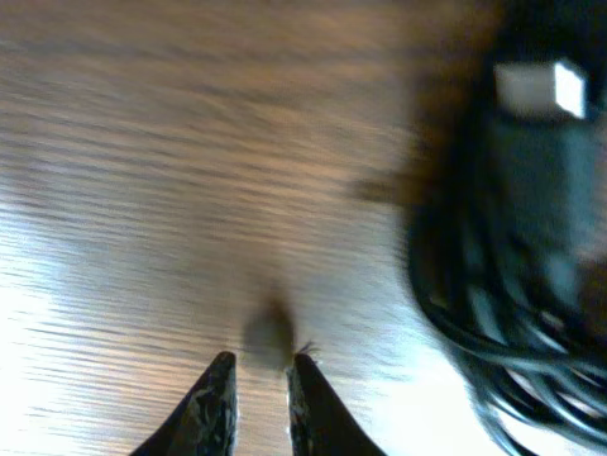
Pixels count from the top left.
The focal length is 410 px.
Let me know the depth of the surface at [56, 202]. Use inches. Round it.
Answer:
About 3 inches.
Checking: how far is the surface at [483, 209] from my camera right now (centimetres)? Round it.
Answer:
I'd say 9 centimetres.
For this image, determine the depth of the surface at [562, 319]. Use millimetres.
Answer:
98 millimetres, roughly.
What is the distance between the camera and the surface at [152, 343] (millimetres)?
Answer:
98 millimetres or so.
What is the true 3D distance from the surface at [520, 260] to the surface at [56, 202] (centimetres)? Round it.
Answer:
I'd say 10 centimetres.
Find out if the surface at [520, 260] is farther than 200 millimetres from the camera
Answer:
Nope
